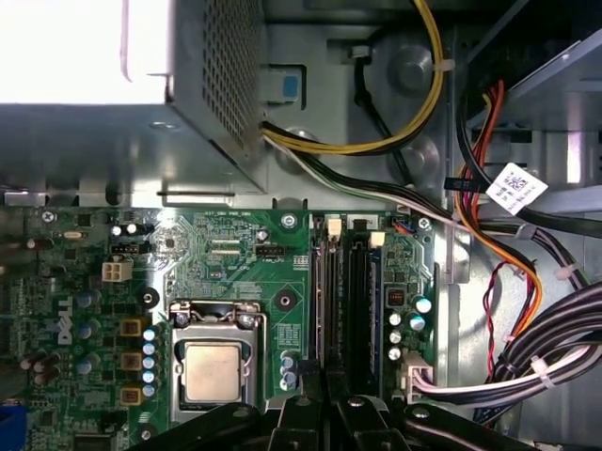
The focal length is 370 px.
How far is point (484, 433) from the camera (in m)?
0.090
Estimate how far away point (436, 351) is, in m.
0.201
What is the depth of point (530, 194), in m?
0.119
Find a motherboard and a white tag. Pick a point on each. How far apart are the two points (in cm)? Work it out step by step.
Motherboard: pixel (147, 318), depth ≈ 20.0 cm
White tag: pixel (514, 188), depth ≈ 12.1 cm
Gap in the image plane ≈ 16.5 cm
Depth gap = 20.0 − 12.1 = 7.9 cm
Distance = √(gap in the image plane² + depth gap²) = √(16.5² + 7.9²) = 18.3 cm
